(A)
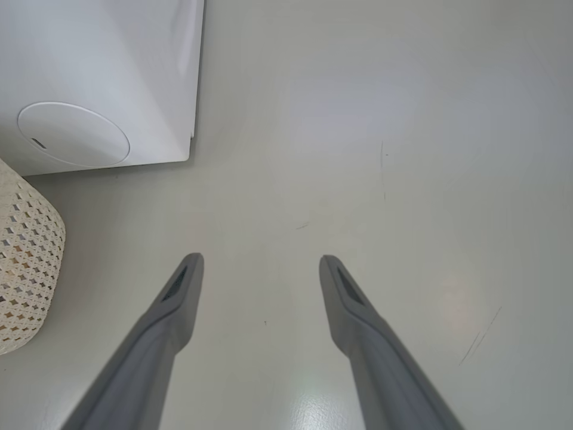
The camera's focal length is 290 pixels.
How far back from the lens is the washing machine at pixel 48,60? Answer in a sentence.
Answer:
Its depth is about 19.5 centimetres.
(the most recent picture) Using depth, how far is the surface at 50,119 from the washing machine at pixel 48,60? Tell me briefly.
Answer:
Around 7.4 centimetres, point to point.
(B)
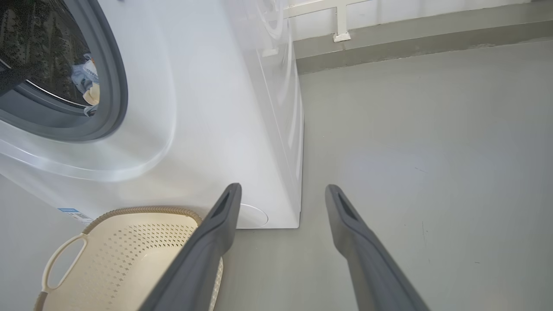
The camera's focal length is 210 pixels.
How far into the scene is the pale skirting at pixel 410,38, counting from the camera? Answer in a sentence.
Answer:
Its depth is about 75.9 centimetres.
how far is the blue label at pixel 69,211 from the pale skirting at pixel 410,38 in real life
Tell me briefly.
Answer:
Approximately 116.5 centimetres.
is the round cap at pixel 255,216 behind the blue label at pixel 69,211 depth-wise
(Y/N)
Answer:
N.
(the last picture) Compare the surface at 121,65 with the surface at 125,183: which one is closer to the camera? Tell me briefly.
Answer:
Closer: the surface at 121,65
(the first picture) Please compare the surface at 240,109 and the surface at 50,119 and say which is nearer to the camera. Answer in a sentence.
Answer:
The closer one is the surface at 50,119.
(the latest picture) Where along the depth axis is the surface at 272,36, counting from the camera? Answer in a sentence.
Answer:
The surface at 272,36 sits about 29.3 centimetres away.
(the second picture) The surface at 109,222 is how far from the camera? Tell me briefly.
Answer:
Roughly 42.3 centimetres.
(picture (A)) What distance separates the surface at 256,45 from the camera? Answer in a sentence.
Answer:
The depth is 43.5 centimetres.
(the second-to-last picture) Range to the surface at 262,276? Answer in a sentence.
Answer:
It's roughly 30.2 centimetres from the lens.
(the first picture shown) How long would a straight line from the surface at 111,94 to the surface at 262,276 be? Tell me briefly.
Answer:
Best guess: 22.1 centimetres.
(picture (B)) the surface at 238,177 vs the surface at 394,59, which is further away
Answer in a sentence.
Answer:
The surface at 394,59 is the more distant one.
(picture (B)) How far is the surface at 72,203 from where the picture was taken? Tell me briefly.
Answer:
About 44.1 centimetres.
